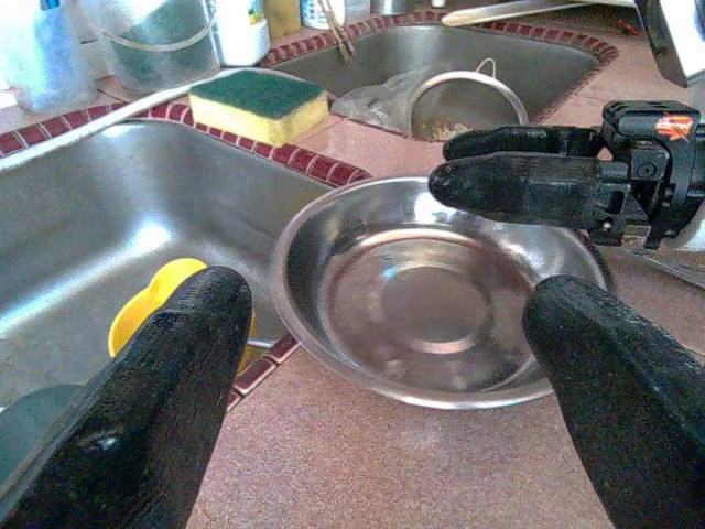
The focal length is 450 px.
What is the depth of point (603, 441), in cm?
7.5
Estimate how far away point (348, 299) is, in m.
0.219
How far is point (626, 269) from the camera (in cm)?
23.6
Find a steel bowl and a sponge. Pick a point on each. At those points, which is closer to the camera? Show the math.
Steel bowl: pixel (402, 289), depth: about 22.2 cm
Sponge: pixel (266, 107), depth: about 34.4 cm
Depths: 22.2 < 34.4
Closer to the camera: steel bowl
